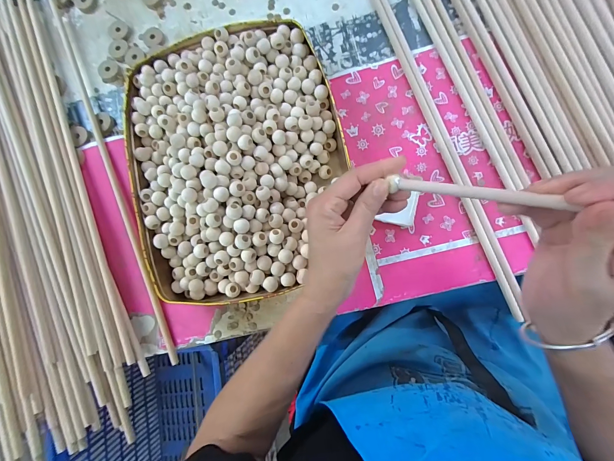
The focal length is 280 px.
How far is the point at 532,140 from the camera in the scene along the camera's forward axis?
394 millimetres

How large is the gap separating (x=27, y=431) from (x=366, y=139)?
62.2 cm

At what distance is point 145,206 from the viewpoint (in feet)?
1.29

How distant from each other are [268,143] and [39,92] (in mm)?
411

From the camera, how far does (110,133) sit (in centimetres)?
46.5

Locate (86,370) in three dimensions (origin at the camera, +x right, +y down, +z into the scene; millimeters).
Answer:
(-313, 198, 403)

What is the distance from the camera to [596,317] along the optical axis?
210 mm

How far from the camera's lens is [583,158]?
37.5 cm

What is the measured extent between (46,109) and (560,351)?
0.74 m

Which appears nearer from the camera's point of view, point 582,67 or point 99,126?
point 582,67

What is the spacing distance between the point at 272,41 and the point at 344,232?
0.30 m

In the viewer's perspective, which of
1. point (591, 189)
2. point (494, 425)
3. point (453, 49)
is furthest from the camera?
point (453, 49)

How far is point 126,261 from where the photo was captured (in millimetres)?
451

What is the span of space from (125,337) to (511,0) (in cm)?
73.6

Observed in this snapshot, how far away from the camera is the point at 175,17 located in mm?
483

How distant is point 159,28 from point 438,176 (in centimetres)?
51.5

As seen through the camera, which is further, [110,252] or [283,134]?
[110,252]

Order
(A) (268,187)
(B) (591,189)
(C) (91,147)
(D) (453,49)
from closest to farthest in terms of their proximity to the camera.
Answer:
(B) (591,189) → (A) (268,187) → (D) (453,49) → (C) (91,147)

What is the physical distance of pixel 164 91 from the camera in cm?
40.6

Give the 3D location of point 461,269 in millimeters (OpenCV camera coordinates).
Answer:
(213, 54, 393)

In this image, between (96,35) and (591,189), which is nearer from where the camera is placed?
(591,189)

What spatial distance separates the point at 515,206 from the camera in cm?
21.8

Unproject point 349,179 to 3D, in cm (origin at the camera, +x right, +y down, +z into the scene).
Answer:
(3.8, -4.6, 25.7)
